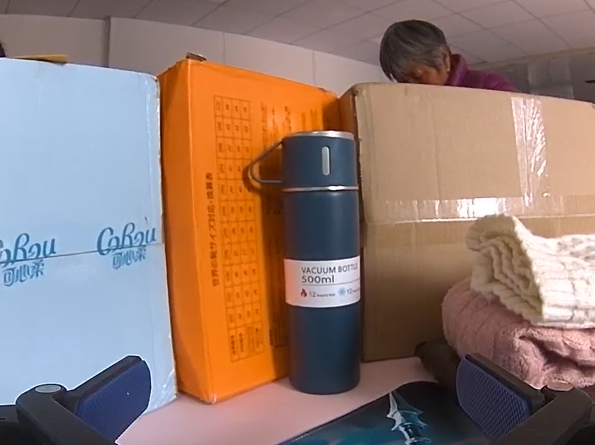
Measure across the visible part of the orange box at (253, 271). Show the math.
True size ≈ 28.6 cm
Edges: (248, 71), (257, 385)
Apparent size = sqrt((257 - 248)^2 + (385 - 71)^2) = 314 px
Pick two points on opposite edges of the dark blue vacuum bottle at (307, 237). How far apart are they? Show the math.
True size ≈ 22.3 cm
Edges: (300, 132), (319, 394)
Apparent size = sqrt((319 - 300)^2 + (394 - 132)^2) = 263 px
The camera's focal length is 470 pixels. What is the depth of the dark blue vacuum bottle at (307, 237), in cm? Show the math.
Depth = focal length * true size / apparent size = 470 * 22.3 / 263 = 39.9 cm
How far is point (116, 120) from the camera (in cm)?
33.4
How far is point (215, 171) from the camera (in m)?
0.381
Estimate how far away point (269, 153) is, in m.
0.402
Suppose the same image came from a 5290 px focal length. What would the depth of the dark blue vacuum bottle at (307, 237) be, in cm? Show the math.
Depth = focal length * true size / apparent size = 5290 * 22.3 / 263 = 448.5 cm
